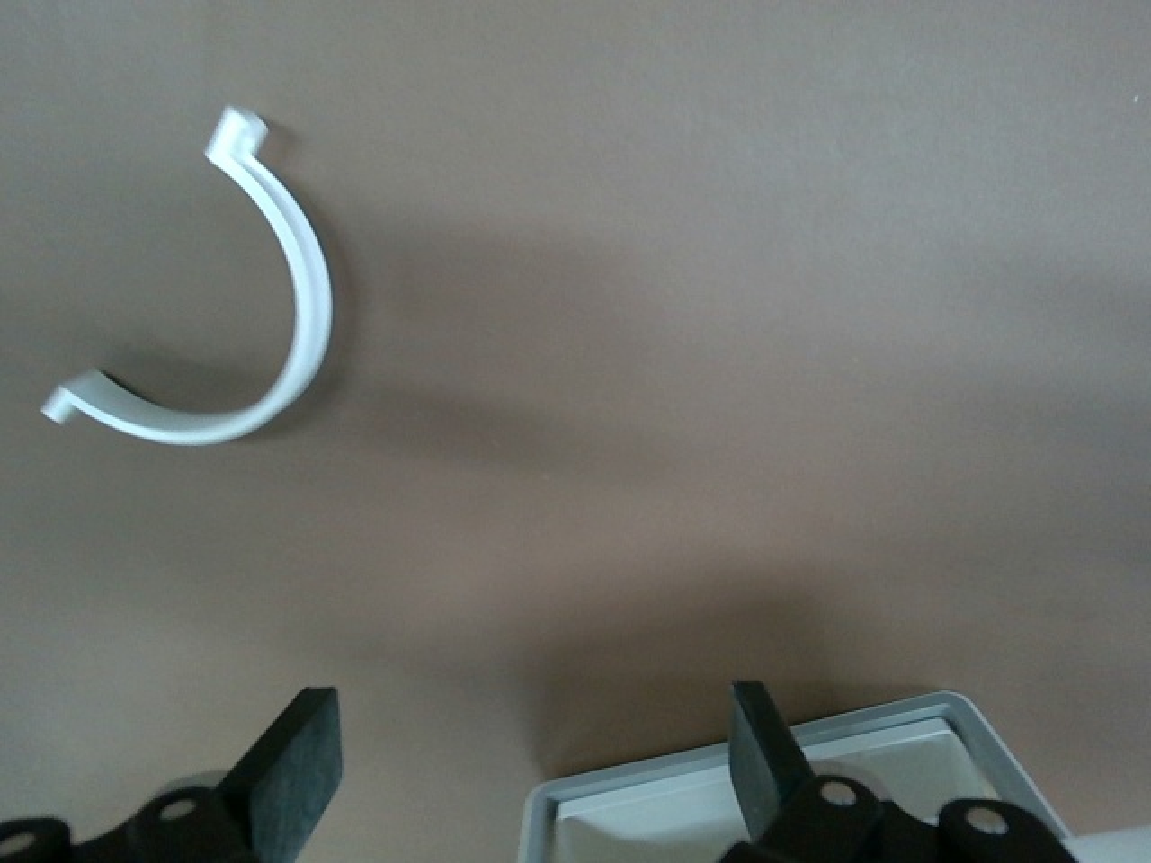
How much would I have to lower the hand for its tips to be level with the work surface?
I'd estimate 0.223 metres.
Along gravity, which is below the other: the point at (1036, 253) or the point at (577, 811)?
It's the point at (1036, 253).
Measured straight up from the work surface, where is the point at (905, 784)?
Its height is 0.032 metres.
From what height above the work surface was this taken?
It's 0.355 metres up.
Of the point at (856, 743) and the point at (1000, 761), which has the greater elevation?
It's the point at (1000, 761).
